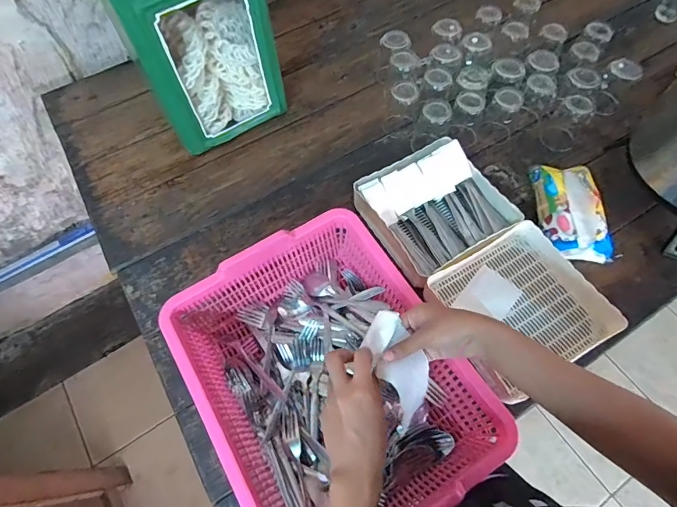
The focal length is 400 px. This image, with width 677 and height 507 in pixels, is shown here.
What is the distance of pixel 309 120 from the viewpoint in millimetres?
847

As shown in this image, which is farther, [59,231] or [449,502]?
[59,231]

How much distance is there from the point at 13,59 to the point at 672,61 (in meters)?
1.38

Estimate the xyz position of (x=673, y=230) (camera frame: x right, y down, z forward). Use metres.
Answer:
(0.563, -0.039, 0.681)

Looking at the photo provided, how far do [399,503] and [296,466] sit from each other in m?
0.14

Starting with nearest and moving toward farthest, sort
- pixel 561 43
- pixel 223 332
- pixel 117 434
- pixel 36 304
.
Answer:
pixel 223 332 < pixel 561 43 < pixel 117 434 < pixel 36 304

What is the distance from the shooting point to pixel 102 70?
968 millimetres

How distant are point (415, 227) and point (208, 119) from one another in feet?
1.43

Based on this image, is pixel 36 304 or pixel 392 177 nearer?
pixel 392 177

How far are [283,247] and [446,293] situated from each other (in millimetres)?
275

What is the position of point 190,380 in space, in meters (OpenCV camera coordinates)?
(-0.184, 0.157, 0.501)

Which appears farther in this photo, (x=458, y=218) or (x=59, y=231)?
(x=59, y=231)

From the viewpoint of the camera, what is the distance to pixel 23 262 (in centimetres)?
126.6

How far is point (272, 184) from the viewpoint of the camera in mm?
763

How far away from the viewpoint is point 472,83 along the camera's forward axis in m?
0.76

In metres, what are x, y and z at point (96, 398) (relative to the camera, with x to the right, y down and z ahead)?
(-0.754, 0.453, 1.263)

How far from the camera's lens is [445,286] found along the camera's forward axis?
0.67 m

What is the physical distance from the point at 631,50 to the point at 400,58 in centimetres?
62.3

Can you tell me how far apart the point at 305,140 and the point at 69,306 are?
3.687 feet

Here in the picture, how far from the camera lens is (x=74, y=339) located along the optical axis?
1395 millimetres

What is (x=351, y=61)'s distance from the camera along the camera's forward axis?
965 millimetres

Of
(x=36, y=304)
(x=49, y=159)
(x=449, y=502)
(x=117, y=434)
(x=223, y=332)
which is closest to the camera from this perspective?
(x=449, y=502)

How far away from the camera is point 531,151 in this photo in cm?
81.4
